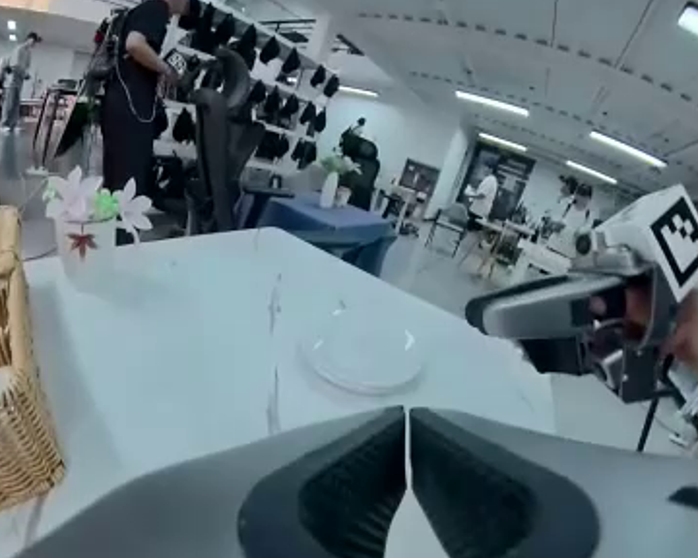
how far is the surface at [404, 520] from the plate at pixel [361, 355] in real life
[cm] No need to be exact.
21 cm
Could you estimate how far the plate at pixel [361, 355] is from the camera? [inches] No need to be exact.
15 in
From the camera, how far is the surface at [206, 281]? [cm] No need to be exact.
45 cm
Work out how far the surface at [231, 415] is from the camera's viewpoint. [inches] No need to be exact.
10 in
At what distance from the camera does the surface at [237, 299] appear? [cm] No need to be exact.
43 cm
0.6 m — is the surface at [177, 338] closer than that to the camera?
Yes
